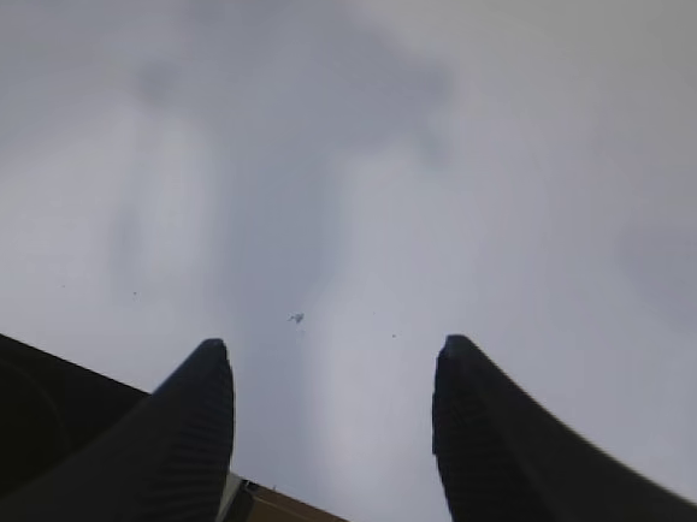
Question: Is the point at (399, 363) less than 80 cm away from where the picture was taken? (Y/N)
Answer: Y

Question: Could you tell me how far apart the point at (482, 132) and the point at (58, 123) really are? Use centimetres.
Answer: Straight line: 24.0 cm.

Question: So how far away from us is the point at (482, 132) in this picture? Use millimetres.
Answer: Depth: 336 mm.

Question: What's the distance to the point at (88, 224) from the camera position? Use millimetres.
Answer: About 335 mm.

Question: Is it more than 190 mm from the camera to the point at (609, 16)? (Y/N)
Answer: Y

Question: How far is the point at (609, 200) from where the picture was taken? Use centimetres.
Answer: The point at (609, 200) sits about 34.1 cm away.

